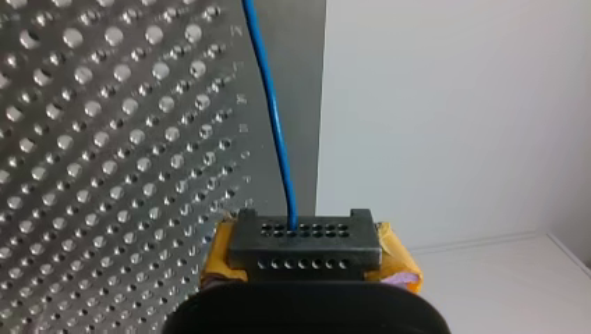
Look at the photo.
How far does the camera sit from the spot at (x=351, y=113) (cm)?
103.8 cm
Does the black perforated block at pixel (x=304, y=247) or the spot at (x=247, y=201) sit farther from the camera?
the spot at (x=247, y=201)
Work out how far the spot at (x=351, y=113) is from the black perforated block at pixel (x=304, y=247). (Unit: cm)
94.9 cm
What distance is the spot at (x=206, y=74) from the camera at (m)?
0.238 m
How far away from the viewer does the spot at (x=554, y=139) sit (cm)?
120.2 cm
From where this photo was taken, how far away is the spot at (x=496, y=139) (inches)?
45.9 in
